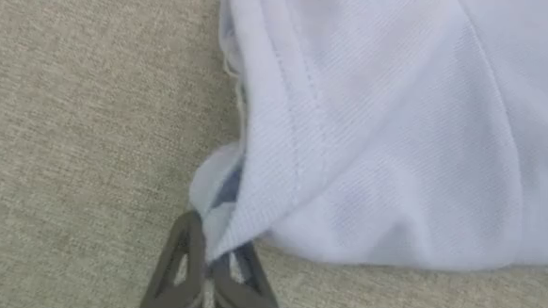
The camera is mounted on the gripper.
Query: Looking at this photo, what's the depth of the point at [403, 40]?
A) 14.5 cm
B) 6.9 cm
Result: A
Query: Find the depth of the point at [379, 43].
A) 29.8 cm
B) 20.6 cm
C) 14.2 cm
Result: C
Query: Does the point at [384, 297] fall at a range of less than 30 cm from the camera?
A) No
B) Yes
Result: B
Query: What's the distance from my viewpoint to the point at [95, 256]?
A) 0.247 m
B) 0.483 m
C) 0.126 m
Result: C
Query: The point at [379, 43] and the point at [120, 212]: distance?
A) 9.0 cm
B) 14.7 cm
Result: A
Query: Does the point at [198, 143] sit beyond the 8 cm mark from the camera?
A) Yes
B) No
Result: A
